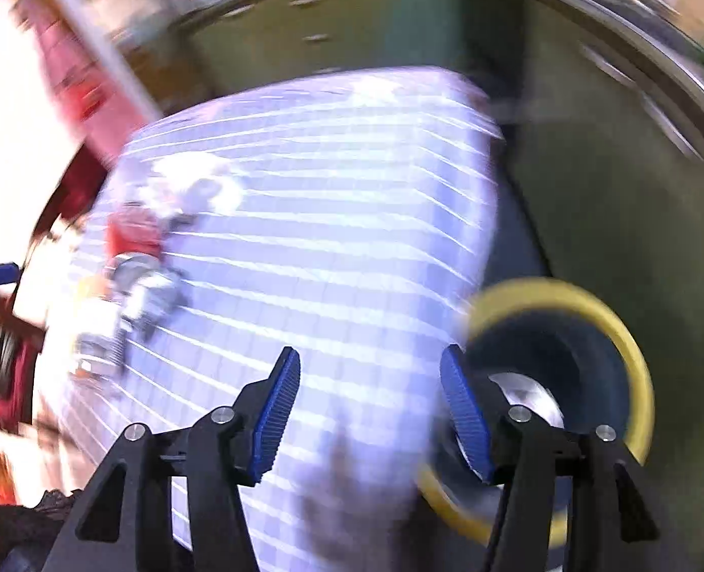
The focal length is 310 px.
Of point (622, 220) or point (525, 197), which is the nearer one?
point (622, 220)

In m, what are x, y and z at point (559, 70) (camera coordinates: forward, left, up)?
(0.437, -0.440, 0.463)

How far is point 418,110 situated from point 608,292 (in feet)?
1.79

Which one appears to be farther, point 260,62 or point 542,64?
point 260,62

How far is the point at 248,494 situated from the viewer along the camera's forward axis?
183mm

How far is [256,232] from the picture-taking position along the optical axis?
0.905 feet

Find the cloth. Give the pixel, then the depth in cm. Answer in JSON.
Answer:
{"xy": [329, 229], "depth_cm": 25.6}

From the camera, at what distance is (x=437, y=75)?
0.935 ft

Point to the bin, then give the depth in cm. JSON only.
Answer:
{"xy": [622, 340], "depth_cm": 19.3}

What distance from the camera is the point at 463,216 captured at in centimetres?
25.1

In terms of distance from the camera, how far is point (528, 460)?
55 mm

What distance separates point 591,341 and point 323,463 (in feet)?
0.83

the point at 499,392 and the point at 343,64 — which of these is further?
the point at 343,64

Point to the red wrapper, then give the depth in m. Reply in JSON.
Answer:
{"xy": [133, 234], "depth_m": 0.260}

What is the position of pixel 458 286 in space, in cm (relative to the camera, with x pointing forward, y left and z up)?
(23.5, -8.3, -0.1)

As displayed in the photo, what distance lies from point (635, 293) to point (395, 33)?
1.50m

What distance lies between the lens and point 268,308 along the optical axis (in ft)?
0.79

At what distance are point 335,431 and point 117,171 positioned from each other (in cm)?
57.6

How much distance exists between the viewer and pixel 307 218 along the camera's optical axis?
0.873 feet

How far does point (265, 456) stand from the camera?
2.88 inches
